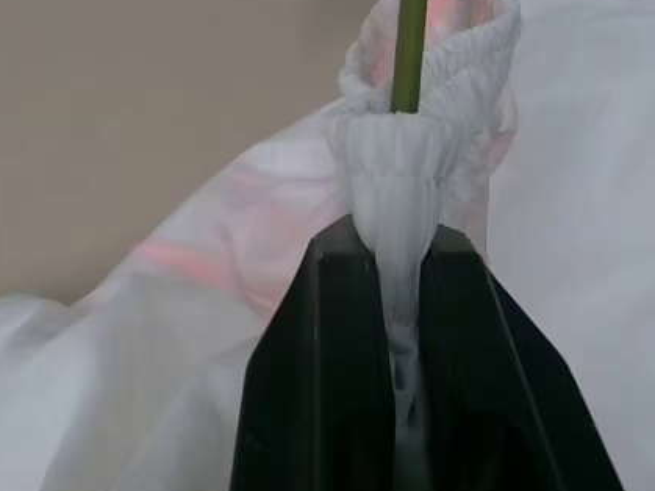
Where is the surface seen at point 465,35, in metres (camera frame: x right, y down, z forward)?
(0.023, -0.035, 0.101)

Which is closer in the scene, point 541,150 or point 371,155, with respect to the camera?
point 371,155

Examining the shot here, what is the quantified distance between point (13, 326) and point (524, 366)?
6.46 inches

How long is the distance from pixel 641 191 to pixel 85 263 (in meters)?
0.193

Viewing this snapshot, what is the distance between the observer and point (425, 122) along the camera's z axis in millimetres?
80

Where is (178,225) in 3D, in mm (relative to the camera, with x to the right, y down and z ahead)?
(-48, -7, 199)

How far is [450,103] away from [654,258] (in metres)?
0.122

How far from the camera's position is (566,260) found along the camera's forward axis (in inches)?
7.60

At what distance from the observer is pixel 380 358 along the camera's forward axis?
0.211 ft

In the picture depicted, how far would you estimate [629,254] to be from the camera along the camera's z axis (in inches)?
7.45

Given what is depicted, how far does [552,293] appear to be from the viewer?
191mm

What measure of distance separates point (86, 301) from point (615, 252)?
16.9 cm

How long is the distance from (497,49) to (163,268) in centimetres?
12.8

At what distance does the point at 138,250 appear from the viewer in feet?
0.670

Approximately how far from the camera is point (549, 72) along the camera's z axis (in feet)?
0.702

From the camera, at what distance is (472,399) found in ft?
0.204

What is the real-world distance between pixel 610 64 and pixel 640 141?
0.031 metres

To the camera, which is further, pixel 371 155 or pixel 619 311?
pixel 619 311

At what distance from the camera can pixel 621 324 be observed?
0.602ft

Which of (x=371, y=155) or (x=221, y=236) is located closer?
(x=371, y=155)

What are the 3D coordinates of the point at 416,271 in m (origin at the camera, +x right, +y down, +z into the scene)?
(0.011, 0.003, 0.076)
